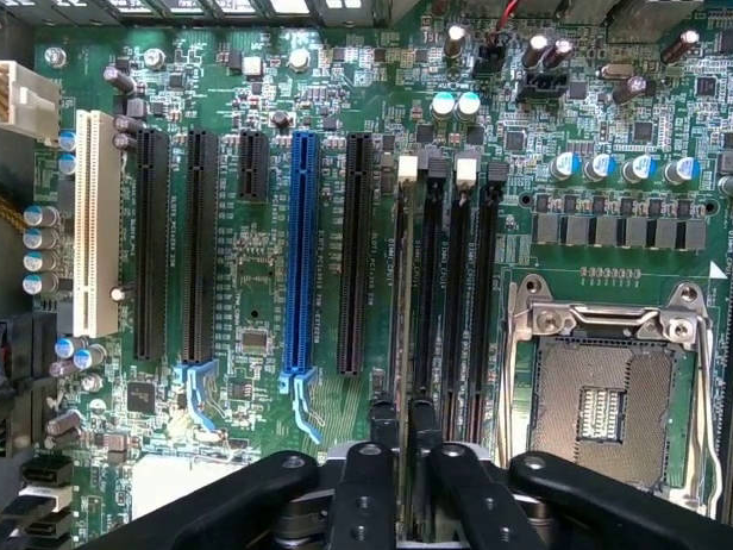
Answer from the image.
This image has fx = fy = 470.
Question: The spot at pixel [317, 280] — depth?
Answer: about 18.4 centimeters

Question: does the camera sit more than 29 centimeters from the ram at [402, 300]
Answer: no

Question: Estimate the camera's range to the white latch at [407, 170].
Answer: about 16.2 centimeters

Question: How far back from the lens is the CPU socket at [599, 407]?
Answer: about 17.5 centimeters

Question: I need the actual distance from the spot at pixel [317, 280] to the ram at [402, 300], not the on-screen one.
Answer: about 3.4 centimeters

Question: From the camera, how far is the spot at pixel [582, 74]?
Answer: about 17.3 centimeters

